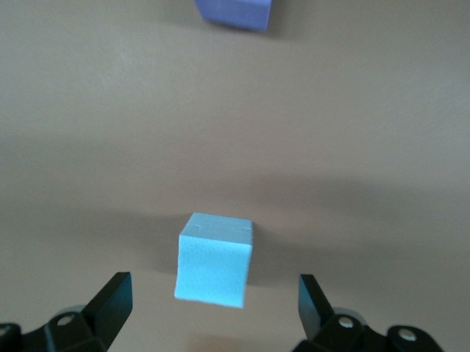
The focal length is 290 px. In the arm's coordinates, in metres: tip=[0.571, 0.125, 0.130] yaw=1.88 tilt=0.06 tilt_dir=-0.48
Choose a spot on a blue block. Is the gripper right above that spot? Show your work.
Blue block: pixel (214, 257)
Where the gripper would land: (227, 233)
Error right in the picture ~ -0.009 m
Error up in the picture ~ -0.016 m
Picture right, in the arm's axes = (cos(yaw), sin(yaw)) = (cos(1.88), sin(1.88)) = (-0.304, 0.953)
Picture up, in the arm's axes = (-sin(yaw), cos(yaw)) = (-0.953, -0.304)
Move = error right * picture right + error up * picture up = -0.009 * (-0.304, 0.953) + (-0.016) * (-0.953, -0.304) = (0.018, -0.004) m
Target = tip + move = (0.571, 0.125) + (0.018, -0.004) = (0.589, 0.121) m
Distance to move = sqrt(0.018**2 + (-0.004)**2) = 0.018 m
Lined up (within 0.02 m)? 0.018 < 0.02, so yes
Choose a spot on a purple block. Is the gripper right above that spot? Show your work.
Purple block: pixel (233, 13)
Where the gripper would land: (227, 233)
Error right in the picture ~ 0.007 m
Error up in the picture ~ 0.178 m
Picture right, in the arm's axes = (cos(yaw), sin(yaw)) = (cos(1.88), sin(1.88)) = (-0.304, 0.953)
Picture up, in the arm's axes = (-sin(yaw), cos(yaw)) = (-0.953, -0.304)
Move = error right * picture right + error up * picture up = 0.007 * (-0.304, 0.953) + 0.178 * (-0.953, -0.304) = (-0.172, -0.047) m
Target = tip + move = (0.571, 0.125) + (-0.172, -0.047) = (0.399, 0.078) m
Distance to move = sqrt((-0.172)**2 + (-0.047)**2) = 0.178 m
Lined up (within 0.02 m)? 0.178 >= 0.02, so no
